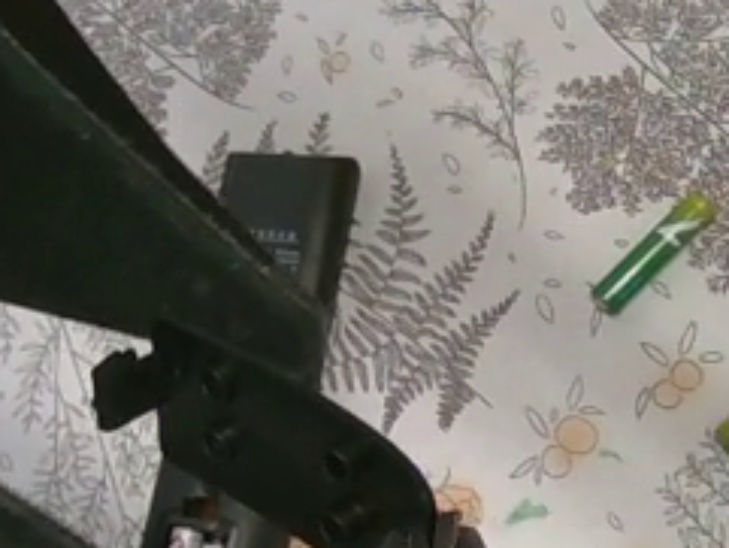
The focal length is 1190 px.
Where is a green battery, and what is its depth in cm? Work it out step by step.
Location: (691, 216)
Edges: (597, 304), (709, 198)
Size in the image = √((709 - 597)² + (304 - 198)²) = 154 px
Actual size ≈ 4.5 cm
Depth = focal length × actual size / size in the image = 1190 × 4.5 / 154 = 34.8 cm
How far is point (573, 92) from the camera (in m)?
0.378
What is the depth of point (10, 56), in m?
0.178
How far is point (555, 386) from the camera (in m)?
0.359
